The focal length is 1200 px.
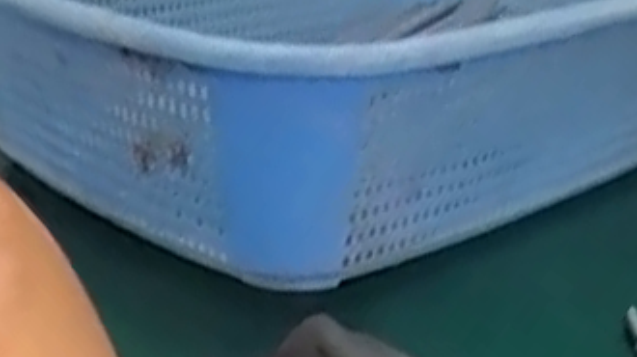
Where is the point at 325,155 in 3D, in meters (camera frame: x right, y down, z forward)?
(0.002, -0.007, 0.369)

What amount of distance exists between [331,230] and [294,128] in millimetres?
38

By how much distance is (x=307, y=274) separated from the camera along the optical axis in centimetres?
38.7

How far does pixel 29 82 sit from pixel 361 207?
5.20 inches

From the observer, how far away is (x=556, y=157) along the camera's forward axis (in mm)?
454

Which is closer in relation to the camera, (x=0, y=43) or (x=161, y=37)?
(x=161, y=37)

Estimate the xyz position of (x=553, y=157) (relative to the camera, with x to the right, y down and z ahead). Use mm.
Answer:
(88, -8, 452)

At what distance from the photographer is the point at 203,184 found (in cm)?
37.8

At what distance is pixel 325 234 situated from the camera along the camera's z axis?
15.01 inches

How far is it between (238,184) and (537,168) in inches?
5.11

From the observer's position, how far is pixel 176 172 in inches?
15.06

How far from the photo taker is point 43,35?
401 millimetres

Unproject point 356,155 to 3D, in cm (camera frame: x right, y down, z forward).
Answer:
(1.2, -0.7, 36.7)

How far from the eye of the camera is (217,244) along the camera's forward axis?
0.389 meters

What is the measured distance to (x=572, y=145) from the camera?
1.503 ft

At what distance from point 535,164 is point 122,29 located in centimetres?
16.9

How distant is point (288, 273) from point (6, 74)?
136 mm

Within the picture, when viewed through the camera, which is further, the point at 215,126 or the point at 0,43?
the point at 0,43

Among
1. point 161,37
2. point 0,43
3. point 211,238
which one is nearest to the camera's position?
point 161,37

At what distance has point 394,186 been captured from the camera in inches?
15.28

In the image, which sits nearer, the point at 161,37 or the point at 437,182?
the point at 161,37

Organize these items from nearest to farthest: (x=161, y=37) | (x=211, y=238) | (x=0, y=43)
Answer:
(x=161, y=37) → (x=211, y=238) → (x=0, y=43)

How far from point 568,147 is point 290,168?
13.4 cm
